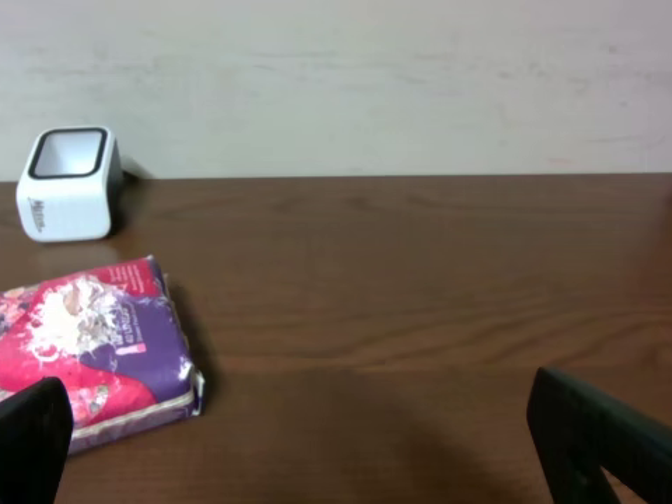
Tell me the gap between the fingertips and the pink-and-purple packet seen at (x=81, y=328). Distance is 21.3 centimetres.
Which side of the fingers is the small white box seen at (x=73, y=177) on, and how far over? Estimate: 22.1 centimetres left.
How far must you still advance to be level with the small white box seen at (x=73, y=177)? 37.1 centimetres from the fingertips.
